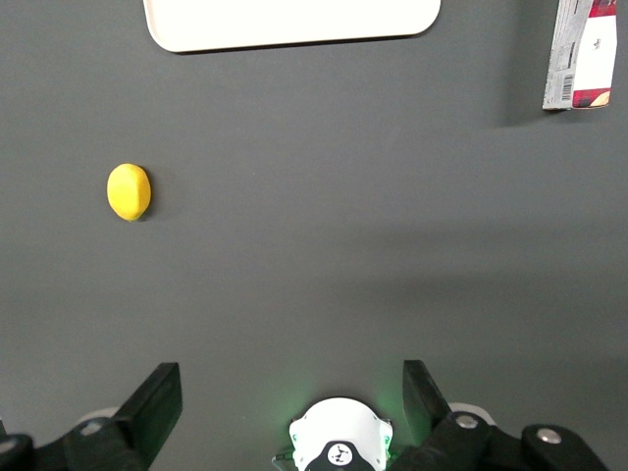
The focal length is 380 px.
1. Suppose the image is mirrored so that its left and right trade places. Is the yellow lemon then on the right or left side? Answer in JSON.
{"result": "right"}
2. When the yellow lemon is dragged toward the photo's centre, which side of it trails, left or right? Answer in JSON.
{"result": "left"}
